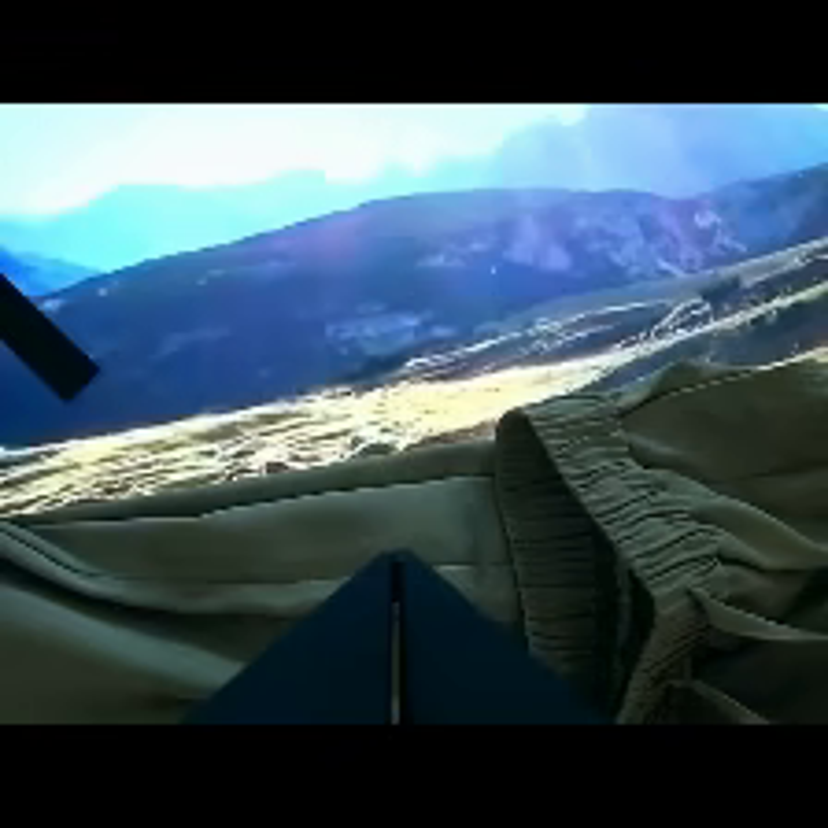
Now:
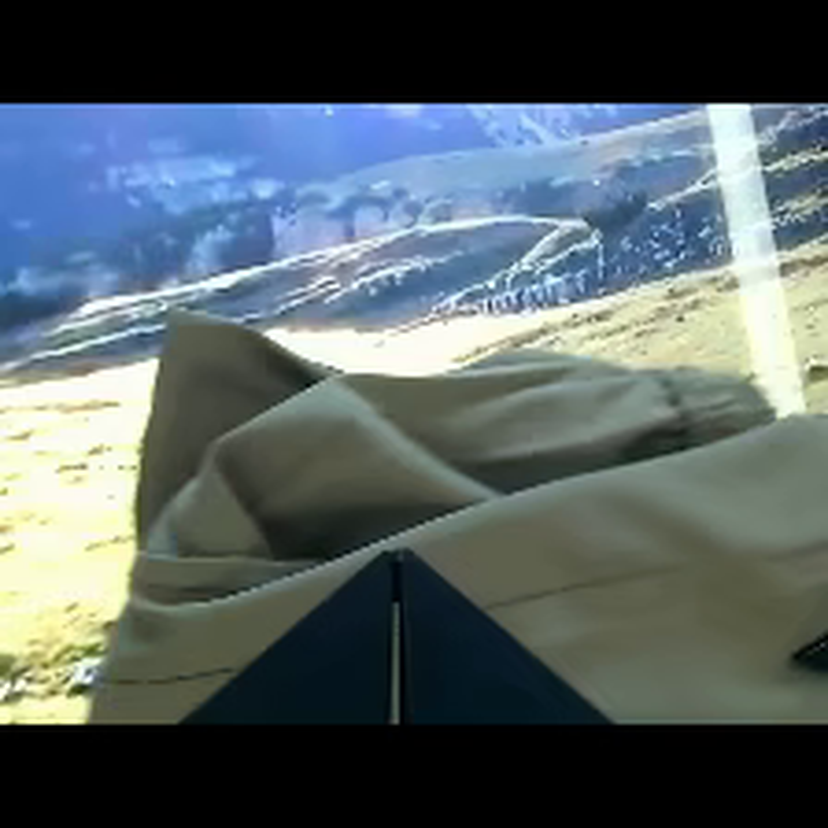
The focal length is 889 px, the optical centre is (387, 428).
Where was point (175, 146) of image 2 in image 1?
[374, 305]
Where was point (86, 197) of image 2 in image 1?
[307, 349]
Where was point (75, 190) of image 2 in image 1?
[299, 344]
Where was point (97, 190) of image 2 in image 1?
[315, 343]
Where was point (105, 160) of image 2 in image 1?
[321, 320]
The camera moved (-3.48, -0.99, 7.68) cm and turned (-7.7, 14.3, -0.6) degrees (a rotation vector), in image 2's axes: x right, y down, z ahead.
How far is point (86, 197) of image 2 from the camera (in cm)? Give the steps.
Match in image 1: (307, 349)
Lens distortion: small
Corrected for the turn = (307, 349) rotated by (7.7, -14.3, 0.6) degrees = (70, 216)
Parallax in y = 216 - 197 = 19 px
Pixels from centre = 216 - 428 = -212 px
Depth = (focal length * move down - pixels from centre * move ahead) / parallax = (889 * (-0.99) - (-212) * 7.68) / 19 = (-880.11 - (-1628.16)) / 19 = 748.05 / 19 = 39.4 cm
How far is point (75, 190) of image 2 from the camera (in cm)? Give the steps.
Match in image 1: (299, 344)
Lens distortion: small
Corrected for the turn = (299, 344) rotated by (7.7, -14.3, 0.6) degrees = (61, 210)
Parallax in y = 210 - 190 = 20 px
Pixels from centre = 210 - 428 = -218 px
Depth = (focal length * move down - pixels from centre * move ahead) / parallax = (889 * (-0.99) - (-218) * 7.68) / 20 = (-880.11 - (-1674.24)) / 20 = 794.13 / 20 = 39.7 cm
